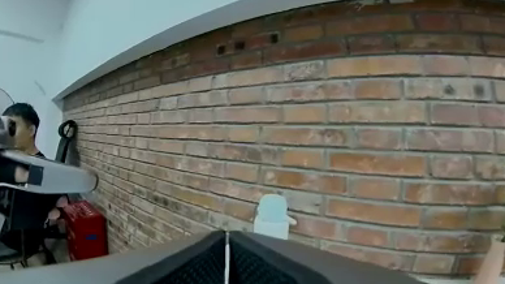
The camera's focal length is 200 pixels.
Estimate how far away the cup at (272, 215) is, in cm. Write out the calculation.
Real span ~ 9.1 cm
Opposite edges: (255, 212), (294, 219)
Span in the image = sqrt((294 - 255)**2 + (219 - 212)**2) = 40 px
Depth = focal length * real span / span in the image = 200 * 9.1 / 40 = 45.5 cm
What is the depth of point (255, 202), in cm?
54.5
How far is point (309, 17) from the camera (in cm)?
49.9
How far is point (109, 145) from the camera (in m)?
1.081
